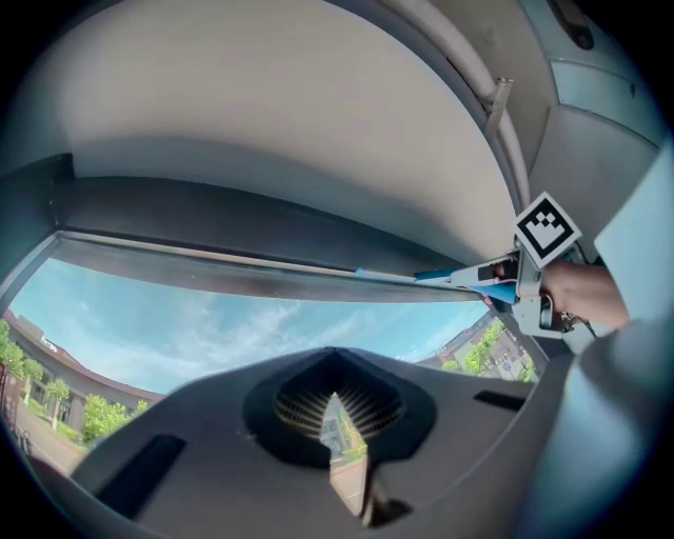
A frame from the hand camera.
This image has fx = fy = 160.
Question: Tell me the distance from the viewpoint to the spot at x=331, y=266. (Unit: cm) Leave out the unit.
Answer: 23.2

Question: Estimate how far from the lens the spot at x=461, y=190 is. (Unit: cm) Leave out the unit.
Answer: 26.2

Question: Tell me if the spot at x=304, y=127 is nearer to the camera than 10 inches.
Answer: yep

